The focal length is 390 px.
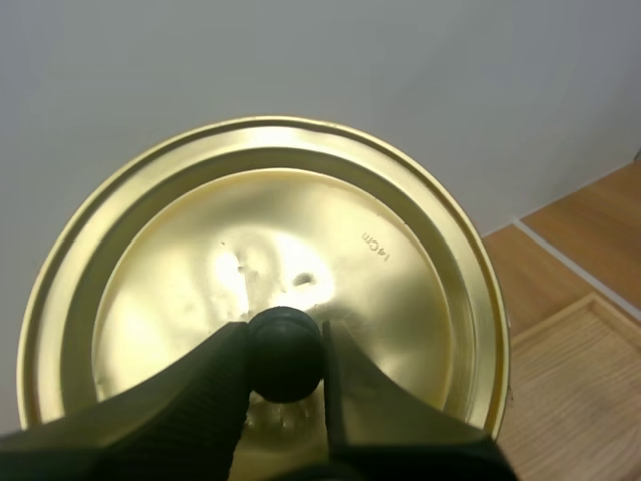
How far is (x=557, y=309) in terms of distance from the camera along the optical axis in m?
0.479

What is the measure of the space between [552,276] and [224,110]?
46.3 cm

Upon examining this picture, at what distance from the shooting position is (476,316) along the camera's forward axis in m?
0.154

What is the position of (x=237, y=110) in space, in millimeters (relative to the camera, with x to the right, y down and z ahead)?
(-65, -93, 280)

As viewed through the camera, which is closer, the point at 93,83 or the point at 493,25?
the point at 93,83

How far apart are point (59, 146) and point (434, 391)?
25.7cm

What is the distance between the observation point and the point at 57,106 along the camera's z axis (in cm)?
22.8

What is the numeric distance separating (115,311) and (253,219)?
6.5 cm

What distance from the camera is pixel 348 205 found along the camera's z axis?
0.546 ft

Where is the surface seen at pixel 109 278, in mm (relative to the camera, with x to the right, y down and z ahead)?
(-87, 15, 155)

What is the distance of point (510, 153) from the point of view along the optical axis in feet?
1.532

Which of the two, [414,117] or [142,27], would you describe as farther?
[414,117]

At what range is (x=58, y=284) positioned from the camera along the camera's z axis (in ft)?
0.480

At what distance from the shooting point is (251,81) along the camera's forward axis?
0.886ft

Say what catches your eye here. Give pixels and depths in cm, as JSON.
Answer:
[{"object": "lid", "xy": [149, 280], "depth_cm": 15.6}]

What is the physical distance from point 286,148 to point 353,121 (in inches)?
7.30

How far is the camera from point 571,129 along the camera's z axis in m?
0.495
